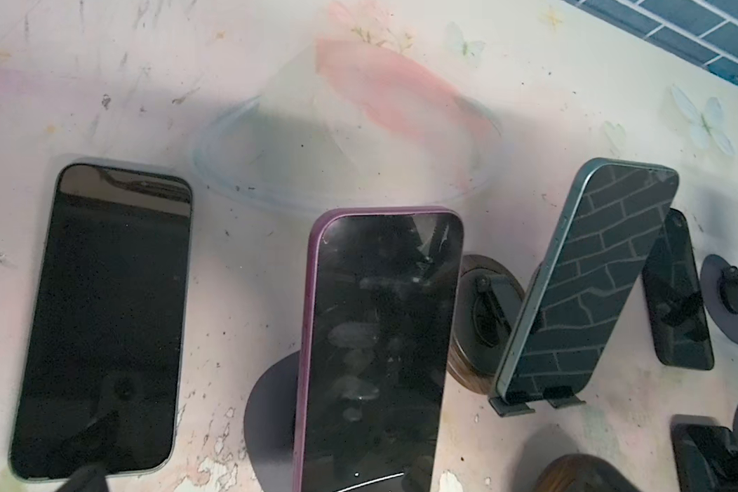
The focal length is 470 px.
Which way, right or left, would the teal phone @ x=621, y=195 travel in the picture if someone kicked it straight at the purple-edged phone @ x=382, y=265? left
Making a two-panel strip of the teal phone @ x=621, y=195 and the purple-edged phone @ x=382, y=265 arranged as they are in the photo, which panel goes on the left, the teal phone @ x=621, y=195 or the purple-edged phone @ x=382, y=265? the purple-edged phone
